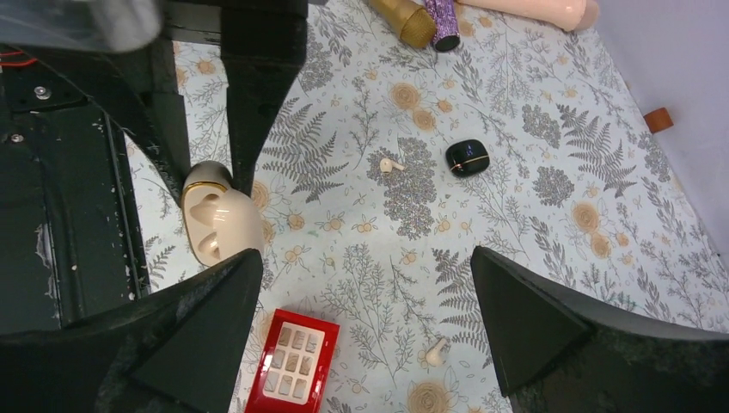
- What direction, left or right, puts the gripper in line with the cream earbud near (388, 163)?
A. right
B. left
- A.
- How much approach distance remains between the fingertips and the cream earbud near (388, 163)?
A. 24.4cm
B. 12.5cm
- A.
